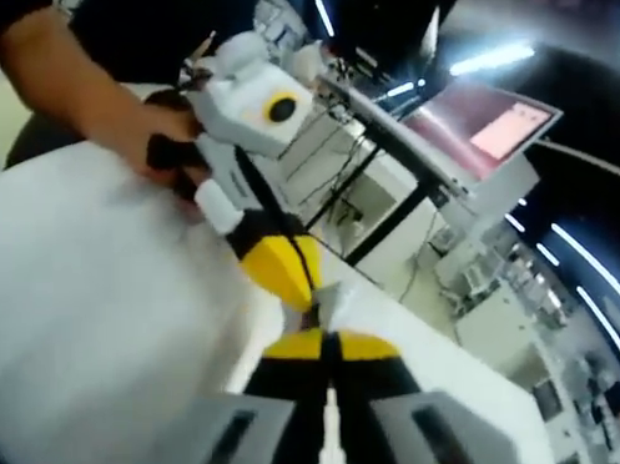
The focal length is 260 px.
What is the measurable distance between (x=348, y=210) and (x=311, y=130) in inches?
26.30

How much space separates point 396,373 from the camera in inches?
3.05

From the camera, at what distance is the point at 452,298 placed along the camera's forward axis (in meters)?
2.865

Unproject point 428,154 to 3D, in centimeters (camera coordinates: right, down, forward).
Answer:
(15.2, -10.0, 30.4)

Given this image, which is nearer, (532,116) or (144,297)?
(144,297)

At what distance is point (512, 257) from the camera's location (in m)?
3.830

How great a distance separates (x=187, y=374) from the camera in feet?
0.418

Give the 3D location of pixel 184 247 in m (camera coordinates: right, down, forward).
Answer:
(-0.102, 0.013, 0.195)

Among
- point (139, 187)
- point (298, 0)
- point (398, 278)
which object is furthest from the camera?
point (298, 0)

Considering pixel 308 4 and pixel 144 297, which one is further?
pixel 308 4

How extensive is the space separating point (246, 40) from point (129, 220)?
15.9 centimetres

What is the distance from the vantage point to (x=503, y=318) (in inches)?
76.76

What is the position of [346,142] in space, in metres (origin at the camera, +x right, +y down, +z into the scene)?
(0.223, -0.561, 1.576)

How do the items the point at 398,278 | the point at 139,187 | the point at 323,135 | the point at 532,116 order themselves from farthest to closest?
the point at 398,278, the point at 323,135, the point at 532,116, the point at 139,187

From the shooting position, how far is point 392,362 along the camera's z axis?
0.085m

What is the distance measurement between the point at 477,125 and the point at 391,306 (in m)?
0.376

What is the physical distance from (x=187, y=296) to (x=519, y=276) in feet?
16.970

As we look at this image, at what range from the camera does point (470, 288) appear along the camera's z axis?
264.0 cm

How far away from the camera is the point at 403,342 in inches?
11.76

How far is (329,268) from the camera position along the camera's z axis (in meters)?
0.318

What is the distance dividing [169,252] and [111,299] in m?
0.065

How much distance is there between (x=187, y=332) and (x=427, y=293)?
9.807 ft

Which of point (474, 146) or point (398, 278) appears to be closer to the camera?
point (474, 146)
